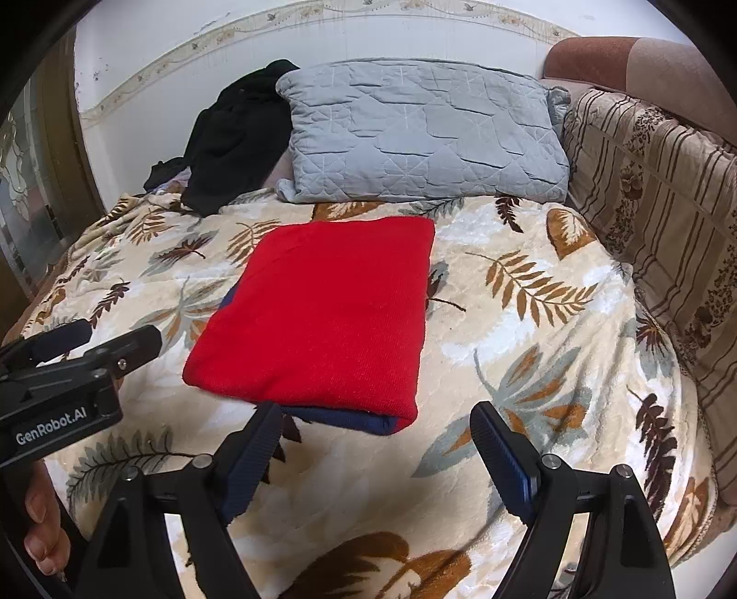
1. How far into the scene is point x=187, y=416, counting from the camera?
approximately 203mm
2. How far into the scene is point x=520, y=326, counting from the camera?
approximately 265mm
3. How far into the scene is point x=367, y=381, counting from the camera?
approximately 184mm
